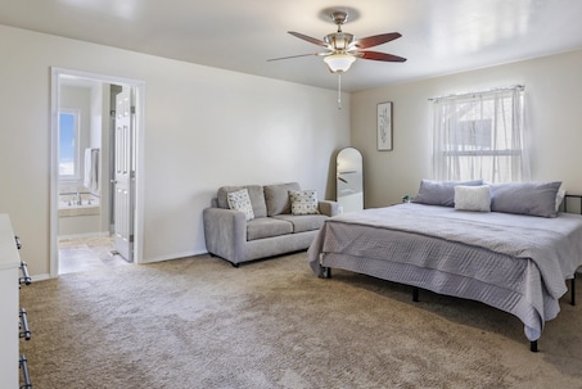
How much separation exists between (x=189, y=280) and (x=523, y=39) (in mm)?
4171

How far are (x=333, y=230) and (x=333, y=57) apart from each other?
5.53 feet

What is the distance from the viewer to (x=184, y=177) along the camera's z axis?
4.96 meters

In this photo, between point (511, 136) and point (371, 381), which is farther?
point (511, 136)

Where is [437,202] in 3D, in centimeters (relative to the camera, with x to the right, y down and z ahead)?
(188, 9, 463)

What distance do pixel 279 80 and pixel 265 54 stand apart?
4.40ft

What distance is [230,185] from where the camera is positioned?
5.36 meters

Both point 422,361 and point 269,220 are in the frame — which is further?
point 269,220

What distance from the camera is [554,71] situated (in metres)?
3.91

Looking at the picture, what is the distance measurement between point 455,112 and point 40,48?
4.84 m

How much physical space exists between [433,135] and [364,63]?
1.56 meters

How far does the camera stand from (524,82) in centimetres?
418

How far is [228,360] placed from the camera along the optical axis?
247 cm

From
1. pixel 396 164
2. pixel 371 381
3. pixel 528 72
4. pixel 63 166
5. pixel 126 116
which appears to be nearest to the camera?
pixel 371 381

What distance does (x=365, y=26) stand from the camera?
3.28 metres

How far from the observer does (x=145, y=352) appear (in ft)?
8.64

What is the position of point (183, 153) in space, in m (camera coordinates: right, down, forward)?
(-1.33, -0.54, 4.92)

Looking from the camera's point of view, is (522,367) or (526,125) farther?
(526,125)

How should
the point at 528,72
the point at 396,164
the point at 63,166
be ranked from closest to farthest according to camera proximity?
the point at 528,72, the point at 396,164, the point at 63,166

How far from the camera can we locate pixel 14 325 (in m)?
1.34

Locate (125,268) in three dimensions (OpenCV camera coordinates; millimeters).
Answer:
(-1812, 810, 4543)

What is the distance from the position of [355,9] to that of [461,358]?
2648 mm

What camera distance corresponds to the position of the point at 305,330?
2.81 metres
